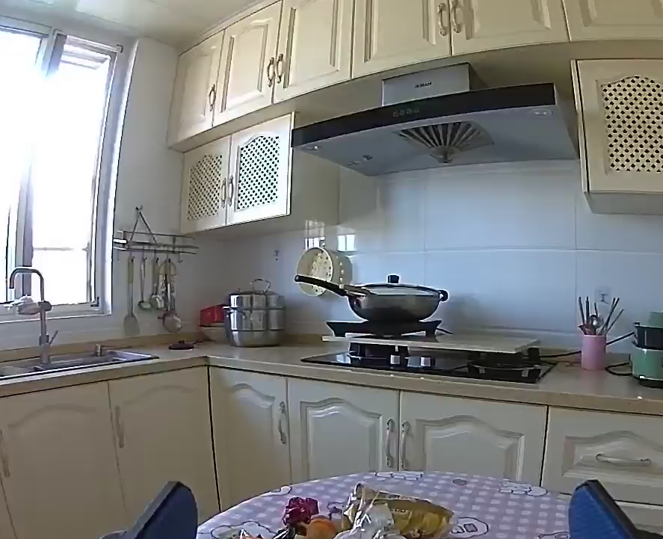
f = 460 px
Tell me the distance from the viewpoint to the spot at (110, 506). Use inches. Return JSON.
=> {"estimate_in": 50.1}
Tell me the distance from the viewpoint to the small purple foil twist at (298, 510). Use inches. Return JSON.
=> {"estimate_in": 20.0}
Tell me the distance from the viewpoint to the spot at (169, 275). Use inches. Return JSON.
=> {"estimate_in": 87.3}
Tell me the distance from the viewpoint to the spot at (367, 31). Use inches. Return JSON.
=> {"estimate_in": 60.5}
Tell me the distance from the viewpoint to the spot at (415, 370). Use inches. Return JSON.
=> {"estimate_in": 49.7}
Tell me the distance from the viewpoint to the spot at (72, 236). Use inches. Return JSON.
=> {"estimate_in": 77.3}
